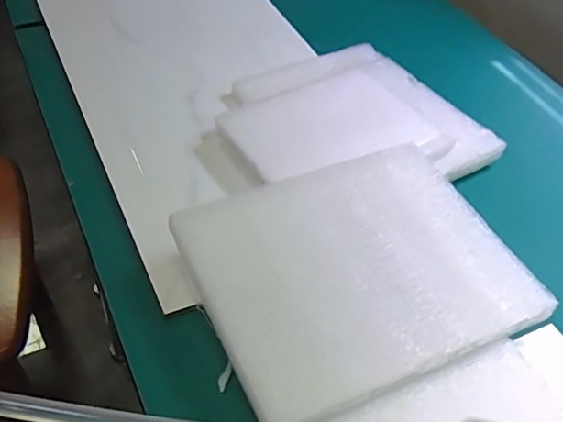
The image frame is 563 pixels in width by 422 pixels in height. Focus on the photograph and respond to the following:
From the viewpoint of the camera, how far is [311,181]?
0.493 m

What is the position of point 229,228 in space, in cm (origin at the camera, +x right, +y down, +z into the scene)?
(-4.2, 1.5, 45.0)

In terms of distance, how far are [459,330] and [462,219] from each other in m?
0.111

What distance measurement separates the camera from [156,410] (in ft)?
1.365

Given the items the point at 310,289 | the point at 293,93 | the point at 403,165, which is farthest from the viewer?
the point at 293,93

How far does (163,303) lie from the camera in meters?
0.460

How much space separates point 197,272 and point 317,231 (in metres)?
0.102

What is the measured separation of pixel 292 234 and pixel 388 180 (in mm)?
110

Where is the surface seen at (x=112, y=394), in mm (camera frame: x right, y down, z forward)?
(-388, 423, 1255)

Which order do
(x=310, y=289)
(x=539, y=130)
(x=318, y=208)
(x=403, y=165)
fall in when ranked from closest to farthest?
(x=310, y=289) < (x=318, y=208) < (x=403, y=165) < (x=539, y=130)

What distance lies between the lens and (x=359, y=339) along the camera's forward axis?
0.407m

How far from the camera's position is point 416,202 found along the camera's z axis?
1.634 ft

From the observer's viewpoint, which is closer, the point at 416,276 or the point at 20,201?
the point at 416,276

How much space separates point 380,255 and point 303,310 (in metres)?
0.081

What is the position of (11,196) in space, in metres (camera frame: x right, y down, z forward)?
(-0.492, -0.026, 0.994)

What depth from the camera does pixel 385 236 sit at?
18.47 inches

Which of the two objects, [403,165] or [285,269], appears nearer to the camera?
[285,269]

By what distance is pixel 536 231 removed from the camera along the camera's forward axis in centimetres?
66.9

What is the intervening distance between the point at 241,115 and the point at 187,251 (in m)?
0.203

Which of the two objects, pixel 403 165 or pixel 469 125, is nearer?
pixel 403 165

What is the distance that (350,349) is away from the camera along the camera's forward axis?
0.402 meters

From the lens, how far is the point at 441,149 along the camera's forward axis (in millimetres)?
585

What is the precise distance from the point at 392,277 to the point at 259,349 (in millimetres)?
119
